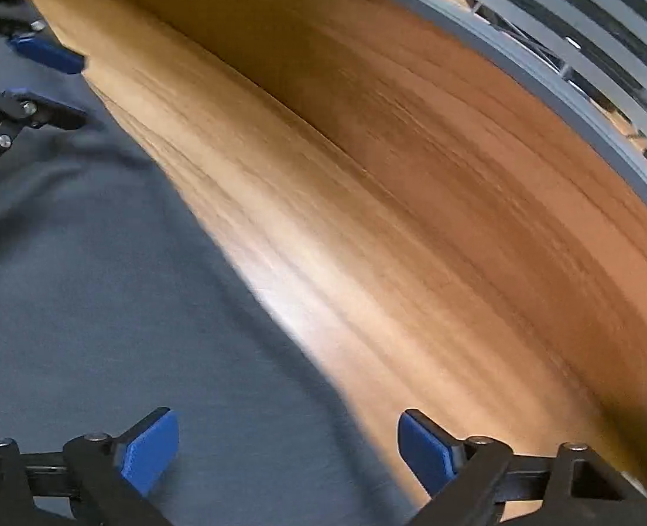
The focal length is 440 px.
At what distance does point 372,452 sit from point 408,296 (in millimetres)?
91

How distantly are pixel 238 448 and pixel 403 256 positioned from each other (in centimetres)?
14.4

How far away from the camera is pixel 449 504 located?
0.065 m

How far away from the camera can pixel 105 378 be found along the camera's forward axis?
0.172 m

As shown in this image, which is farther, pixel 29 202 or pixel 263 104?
pixel 263 104

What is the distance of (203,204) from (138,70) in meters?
0.162

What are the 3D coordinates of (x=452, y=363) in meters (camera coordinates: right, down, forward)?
(0.070, 0.053, 0.223)

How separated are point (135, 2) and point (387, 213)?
1.217 ft

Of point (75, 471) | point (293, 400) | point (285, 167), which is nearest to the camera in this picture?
point (75, 471)

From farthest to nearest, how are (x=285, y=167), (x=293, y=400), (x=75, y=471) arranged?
(x=285, y=167)
(x=293, y=400)
(x=75, y=471)

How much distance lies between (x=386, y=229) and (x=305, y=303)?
7.4cm

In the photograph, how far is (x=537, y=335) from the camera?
249 millimetres

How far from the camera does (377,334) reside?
22.3 cm

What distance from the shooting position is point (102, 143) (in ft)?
0.829

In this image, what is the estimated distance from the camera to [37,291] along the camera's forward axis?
0.185m

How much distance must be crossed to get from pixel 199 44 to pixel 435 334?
320 millimetres

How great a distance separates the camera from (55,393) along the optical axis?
0.161m

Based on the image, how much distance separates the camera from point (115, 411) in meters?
0.165

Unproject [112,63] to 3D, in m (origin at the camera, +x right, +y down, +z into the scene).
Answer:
(-0.173, -0.174, 0.310)

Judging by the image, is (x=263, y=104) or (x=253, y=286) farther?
(x=263, y=104)

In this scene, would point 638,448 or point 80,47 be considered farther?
point 80,47

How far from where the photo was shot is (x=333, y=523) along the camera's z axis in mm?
159

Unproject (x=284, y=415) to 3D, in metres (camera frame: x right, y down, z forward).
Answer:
(-0.017, 0.066, 0.182)
